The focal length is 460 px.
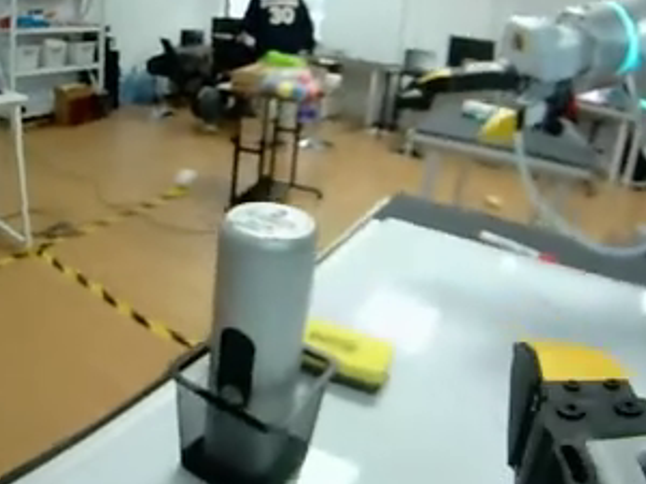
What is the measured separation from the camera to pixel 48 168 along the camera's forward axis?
2.80 meters

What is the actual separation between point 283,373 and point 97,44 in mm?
4977

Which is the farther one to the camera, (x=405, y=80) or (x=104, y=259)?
(x=405, y=80)

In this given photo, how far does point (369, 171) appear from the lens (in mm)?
3646

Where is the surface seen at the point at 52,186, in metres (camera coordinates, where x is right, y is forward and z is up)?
(-1.711, 2.533, 0.302)

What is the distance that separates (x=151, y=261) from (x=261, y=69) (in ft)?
3.74

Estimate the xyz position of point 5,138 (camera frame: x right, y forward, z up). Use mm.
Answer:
(-2888, 3363, 840)

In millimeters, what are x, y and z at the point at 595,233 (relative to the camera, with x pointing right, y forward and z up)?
(1958, 2866, -36)

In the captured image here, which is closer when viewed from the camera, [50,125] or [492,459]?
[492,459]

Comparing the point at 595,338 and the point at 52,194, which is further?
the point at 52,194

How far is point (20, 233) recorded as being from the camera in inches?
77.99

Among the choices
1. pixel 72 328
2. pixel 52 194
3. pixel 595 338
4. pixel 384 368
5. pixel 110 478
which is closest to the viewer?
pixel 110 478

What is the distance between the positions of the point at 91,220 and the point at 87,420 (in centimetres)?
139.9

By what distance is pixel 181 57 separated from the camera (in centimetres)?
465.7

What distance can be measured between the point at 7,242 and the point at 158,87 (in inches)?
149.59

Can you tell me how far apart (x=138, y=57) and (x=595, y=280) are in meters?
5.40

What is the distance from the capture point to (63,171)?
9.199 feet

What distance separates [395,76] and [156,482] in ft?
16.03

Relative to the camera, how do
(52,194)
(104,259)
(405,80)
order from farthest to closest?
(405,80)
(52,194)
(104,259)

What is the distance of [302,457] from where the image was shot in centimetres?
30.5

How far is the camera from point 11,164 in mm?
2830

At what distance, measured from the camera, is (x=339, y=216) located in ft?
9.07

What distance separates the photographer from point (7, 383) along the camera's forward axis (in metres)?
1.14
